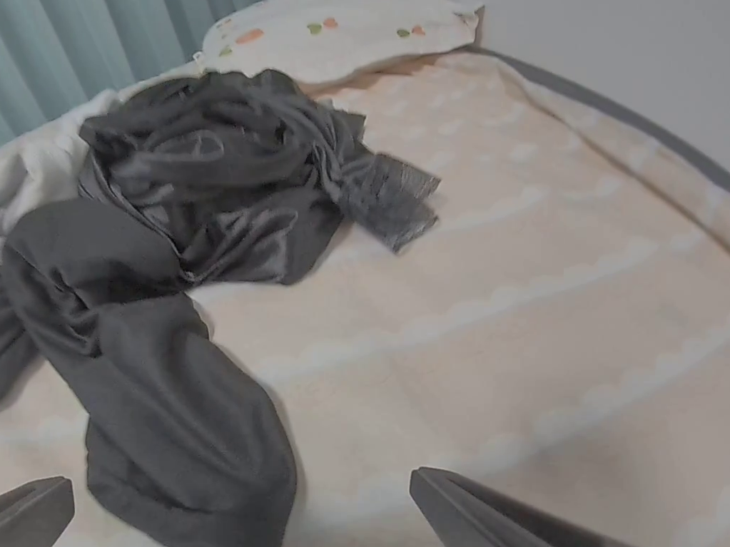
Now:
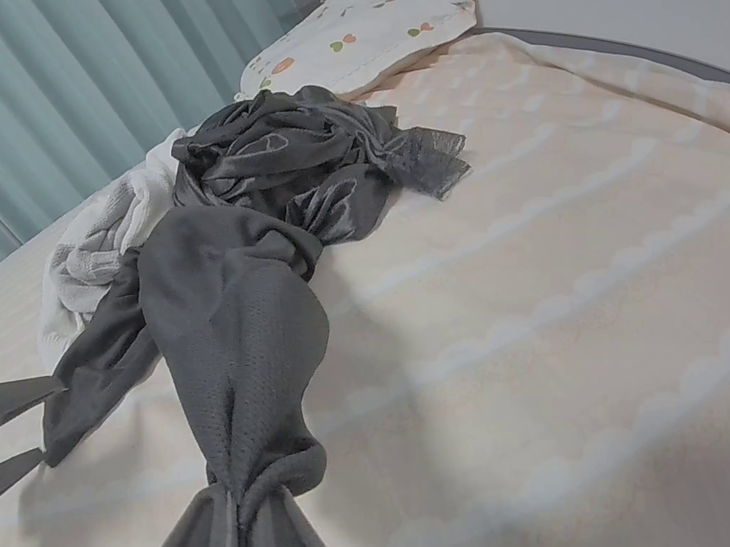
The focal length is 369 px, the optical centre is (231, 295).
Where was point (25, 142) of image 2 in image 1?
out of view
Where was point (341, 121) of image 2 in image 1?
[298, 126]
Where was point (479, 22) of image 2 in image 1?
[477, 41]
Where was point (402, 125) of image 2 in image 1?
[369, 142]
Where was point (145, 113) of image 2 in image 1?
[96, 53]
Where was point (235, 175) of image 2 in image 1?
[150, 178]
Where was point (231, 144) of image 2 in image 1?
[152, 135]
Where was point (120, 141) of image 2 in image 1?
[64, 80]
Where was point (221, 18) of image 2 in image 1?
out of view
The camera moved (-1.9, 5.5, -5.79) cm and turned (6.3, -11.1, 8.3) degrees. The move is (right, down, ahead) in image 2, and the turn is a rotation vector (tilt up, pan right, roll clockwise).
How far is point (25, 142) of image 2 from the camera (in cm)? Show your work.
In image 1: out of view, so can't triangulate
Depth by eye ≈ 144.6 cm
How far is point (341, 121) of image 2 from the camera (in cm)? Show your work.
In image 1: (298, 126)
Lens distortion: too large to triangulate
Depth by eye ≈ 32.7 cm
